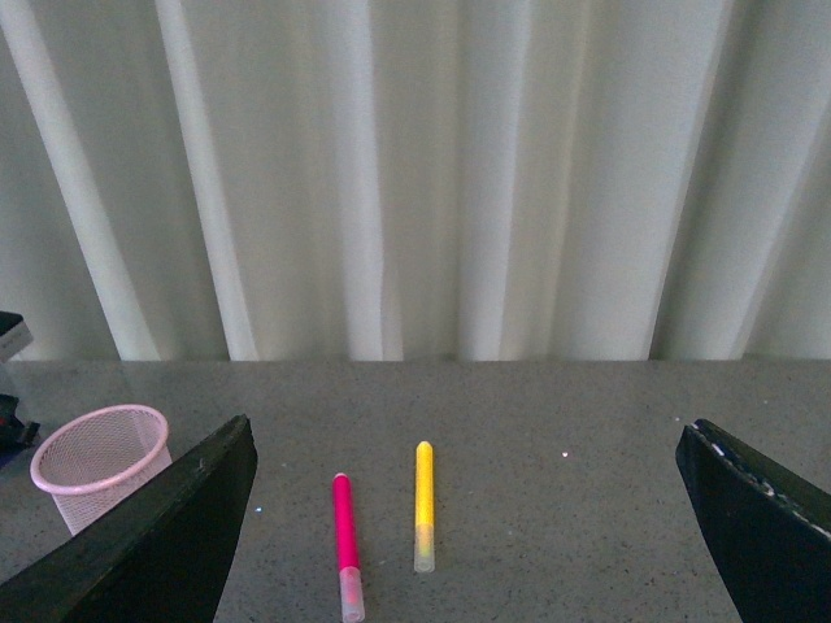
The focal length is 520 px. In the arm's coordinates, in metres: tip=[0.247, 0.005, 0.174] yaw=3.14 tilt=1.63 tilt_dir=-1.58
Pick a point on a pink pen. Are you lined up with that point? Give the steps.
Pink pen: at (342, 487)
Spot straight below the gripper: below the image
Offset right in the image: about -0.080 m
Offset up in the image: about 0.254 m
Image right, in the arm's axes = (cos(yaw), sin(yaw)) = (cos(3.14), sin(3.14)) = (-1.000, 0.002)
Image up, in the arm's axes = (-sin(yaw), cos(yaw)) = (-0.002, -1.000)
Move = offset right * image right + offset up * image up = -0.080 * (-1.000, 0.002) + 0.254 * (-0.002, -1.000) = (0.079, -0.254) m
Target = tip + move = (0.247, 0.005) + (0.079, -0.254) = (0.326, -0.249) m
Distance to move = sqrt(0.079^2 + (-0.254)^2) = 0.266 m
Lined up (within 0.02 m)? 0.266 >= 0.02, so no
